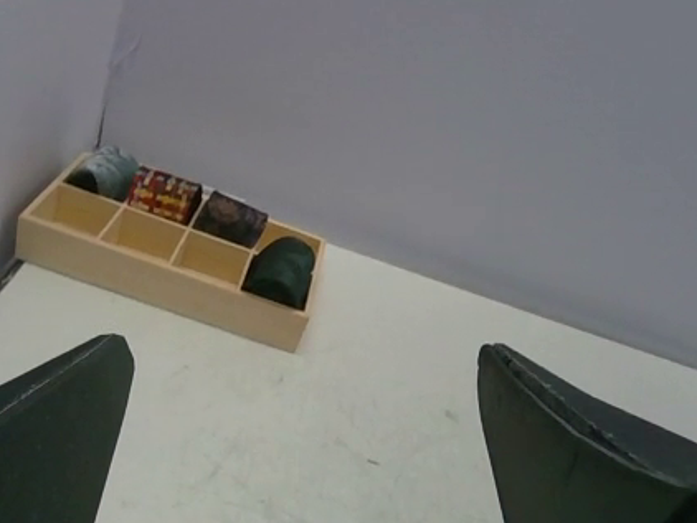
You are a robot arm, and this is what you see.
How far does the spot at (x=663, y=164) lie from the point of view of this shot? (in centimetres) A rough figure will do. Around 83 cm.
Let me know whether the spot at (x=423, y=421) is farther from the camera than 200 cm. No
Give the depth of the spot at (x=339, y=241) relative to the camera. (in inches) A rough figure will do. Approximately 37 in.
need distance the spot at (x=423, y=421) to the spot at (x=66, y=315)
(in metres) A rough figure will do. roughly 0.38 m
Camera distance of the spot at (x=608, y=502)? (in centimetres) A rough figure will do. That's 8 cm.
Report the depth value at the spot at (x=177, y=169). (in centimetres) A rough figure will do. Maybe 88 cm.
